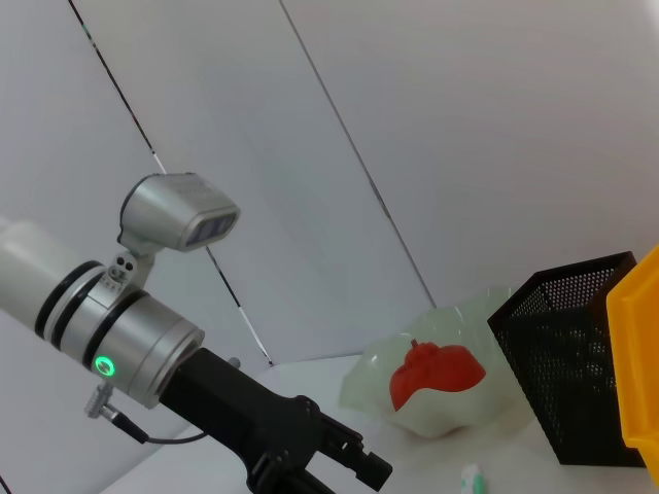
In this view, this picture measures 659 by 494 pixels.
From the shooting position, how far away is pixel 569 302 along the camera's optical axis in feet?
1.446

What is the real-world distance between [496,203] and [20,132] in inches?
26.41

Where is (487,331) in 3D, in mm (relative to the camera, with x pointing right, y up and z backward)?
(153, -85, -634)

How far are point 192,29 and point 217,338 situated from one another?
0.465 meters

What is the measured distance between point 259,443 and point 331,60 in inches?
17.04

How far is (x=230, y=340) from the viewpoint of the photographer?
1.006 metres

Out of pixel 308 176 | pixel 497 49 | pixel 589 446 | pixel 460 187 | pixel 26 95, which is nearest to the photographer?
pixel 589 446

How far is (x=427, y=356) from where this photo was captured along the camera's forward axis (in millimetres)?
544

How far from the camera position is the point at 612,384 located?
1.193 feet

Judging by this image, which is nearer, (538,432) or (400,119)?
(538,432)

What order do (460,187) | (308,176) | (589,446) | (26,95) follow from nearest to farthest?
(589,446) < (460,187) < (308,176) < (26,95)

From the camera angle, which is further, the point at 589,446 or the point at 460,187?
the point at 460,187

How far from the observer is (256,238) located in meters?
0.910

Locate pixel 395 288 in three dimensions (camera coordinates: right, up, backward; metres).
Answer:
(0.072, -0.048, -0.751)

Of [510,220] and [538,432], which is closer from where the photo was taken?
[538,432]

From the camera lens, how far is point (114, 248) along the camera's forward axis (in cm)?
93.1

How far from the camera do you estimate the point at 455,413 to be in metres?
0.493

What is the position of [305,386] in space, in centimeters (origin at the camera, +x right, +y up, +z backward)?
(-4.2, -18.6, -83.9)

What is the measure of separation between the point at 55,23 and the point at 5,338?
18.30 inches

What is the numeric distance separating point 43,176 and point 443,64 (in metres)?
0.605

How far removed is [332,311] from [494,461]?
428 millimetres

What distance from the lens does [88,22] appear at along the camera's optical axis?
0.955 meters

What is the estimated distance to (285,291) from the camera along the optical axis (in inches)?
36.09
